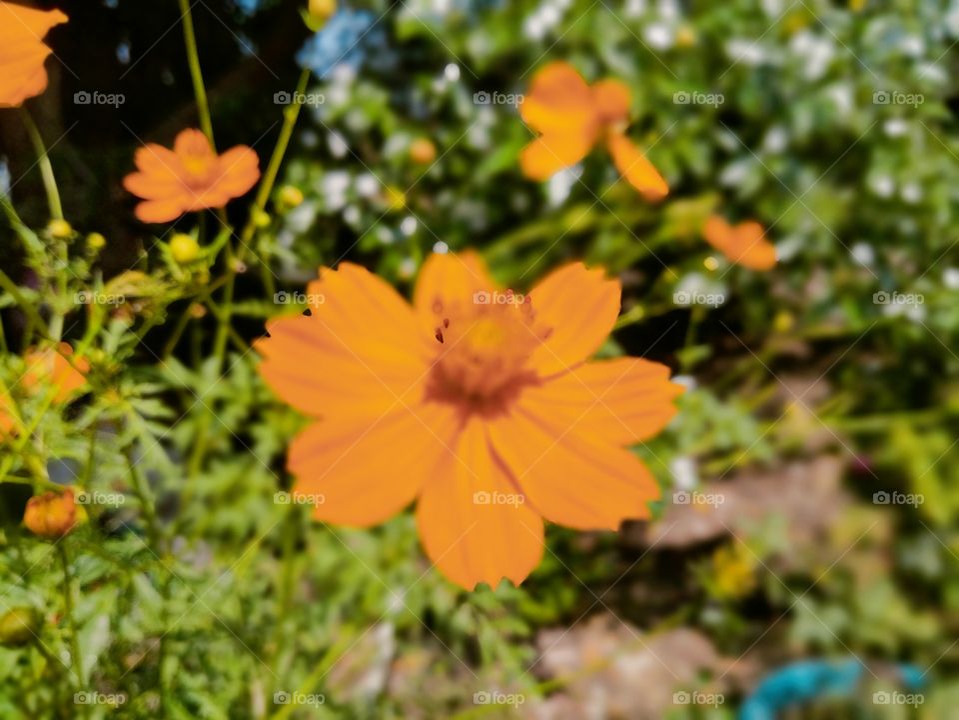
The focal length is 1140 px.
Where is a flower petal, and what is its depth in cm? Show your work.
Location: (371, 461)
Endpoints: (295, 491), (455, 427)
Apparent size = sqrt((455 - 295)^2 + (491 - 427)^2) = 172 px
Actual size: about 2.5 cm
Depth = focal length * actual size / apparent size = 1140 * 2.5 / 172 = 16.6 cm
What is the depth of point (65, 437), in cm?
18.2
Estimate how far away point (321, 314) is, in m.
0.165
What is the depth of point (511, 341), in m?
0.188
